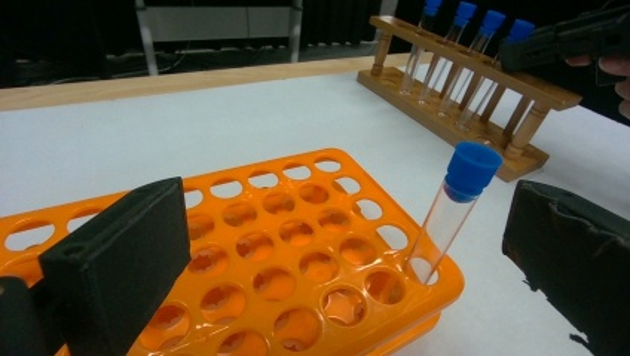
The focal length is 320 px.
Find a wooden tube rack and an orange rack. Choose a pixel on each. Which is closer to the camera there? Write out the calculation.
Wooden tube rack: pixel (543, 97), depth ≈ 26.6 cm
Orange rack: pixel (296, 285), depth ≈ 14.2 cm
Depths: 14.2 < 26.6
Closer to the camera: orange rack
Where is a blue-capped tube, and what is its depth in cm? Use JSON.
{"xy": [476, 163], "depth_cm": 11.2}
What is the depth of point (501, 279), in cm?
21.8
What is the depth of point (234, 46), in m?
2.148
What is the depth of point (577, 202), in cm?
7.0
